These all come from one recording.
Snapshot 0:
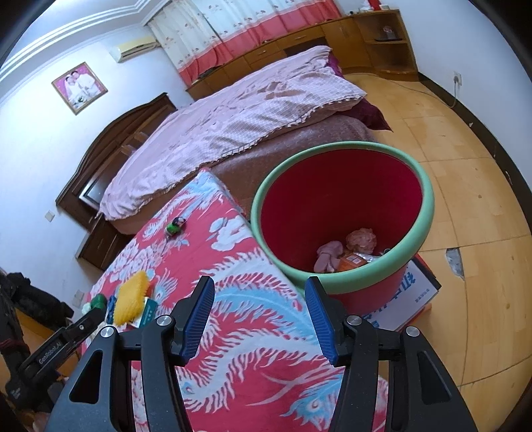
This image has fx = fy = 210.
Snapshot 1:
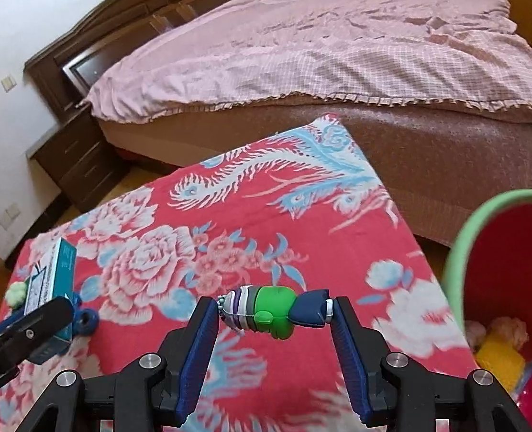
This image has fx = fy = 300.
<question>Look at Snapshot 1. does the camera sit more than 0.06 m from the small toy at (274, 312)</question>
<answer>yes</answer>
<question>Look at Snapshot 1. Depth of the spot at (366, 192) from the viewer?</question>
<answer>approximately 0.241 m</answer>
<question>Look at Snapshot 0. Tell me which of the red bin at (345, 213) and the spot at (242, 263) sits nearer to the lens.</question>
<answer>the spot at (242, 263)</answer>
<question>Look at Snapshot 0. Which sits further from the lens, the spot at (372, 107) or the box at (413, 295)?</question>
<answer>the spot at (372, 107)</answer>
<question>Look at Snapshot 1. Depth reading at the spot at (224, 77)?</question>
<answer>approximately 0.790 m</answer>
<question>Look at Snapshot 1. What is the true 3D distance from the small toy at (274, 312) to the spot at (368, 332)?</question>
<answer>approximately 0.036 m</answer>
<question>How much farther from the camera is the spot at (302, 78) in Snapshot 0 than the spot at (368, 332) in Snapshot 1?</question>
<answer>0.499 m</answer>
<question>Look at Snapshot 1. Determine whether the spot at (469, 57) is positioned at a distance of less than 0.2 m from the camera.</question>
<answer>no</answer>
